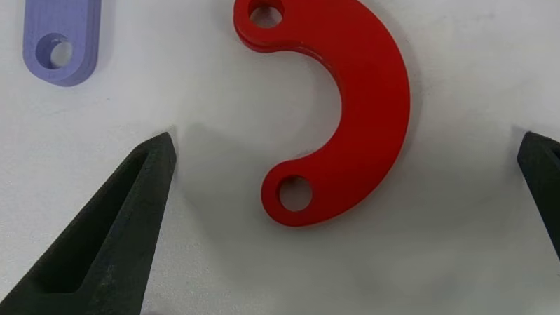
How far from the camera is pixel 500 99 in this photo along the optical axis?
0.12 m

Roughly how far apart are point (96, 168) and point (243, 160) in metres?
0.04

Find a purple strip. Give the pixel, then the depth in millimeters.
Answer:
(61,1), 130 millimeters

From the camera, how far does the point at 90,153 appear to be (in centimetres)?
13.3

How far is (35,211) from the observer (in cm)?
13.3

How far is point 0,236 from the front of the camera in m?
0.13

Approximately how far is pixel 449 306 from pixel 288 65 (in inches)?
3.19

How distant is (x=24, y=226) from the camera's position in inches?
5.23

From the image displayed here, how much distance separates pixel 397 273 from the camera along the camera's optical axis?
0.12 m

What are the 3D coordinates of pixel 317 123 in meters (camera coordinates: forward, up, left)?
(0.128, 0.010, -0.011)

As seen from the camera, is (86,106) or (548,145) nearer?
(548,145)

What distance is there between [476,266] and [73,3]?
13.3 centimetres

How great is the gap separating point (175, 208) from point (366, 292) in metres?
0.06

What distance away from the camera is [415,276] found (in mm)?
122

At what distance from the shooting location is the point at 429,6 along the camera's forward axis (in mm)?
127

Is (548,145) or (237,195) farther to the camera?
(237,195)

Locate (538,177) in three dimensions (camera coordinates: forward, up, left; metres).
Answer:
(0.104, -0.005, -0.062)
